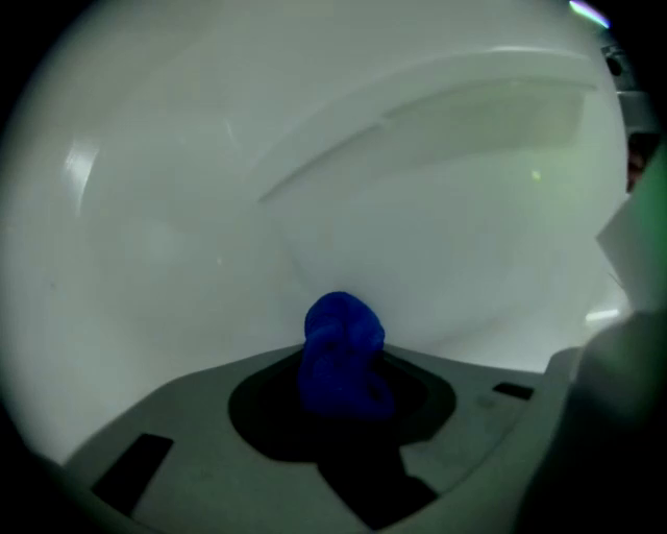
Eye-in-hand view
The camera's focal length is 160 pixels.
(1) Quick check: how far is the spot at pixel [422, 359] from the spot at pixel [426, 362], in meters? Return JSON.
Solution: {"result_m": 0.003}
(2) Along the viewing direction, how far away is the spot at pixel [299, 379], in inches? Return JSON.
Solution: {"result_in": 2.7}
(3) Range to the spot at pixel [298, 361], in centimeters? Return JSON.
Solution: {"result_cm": 7.5}
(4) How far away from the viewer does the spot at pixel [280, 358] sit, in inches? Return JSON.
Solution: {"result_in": 3.0}
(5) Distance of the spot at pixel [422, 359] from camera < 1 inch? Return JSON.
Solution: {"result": false}
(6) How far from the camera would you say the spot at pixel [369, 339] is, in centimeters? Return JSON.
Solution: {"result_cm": 9.2}
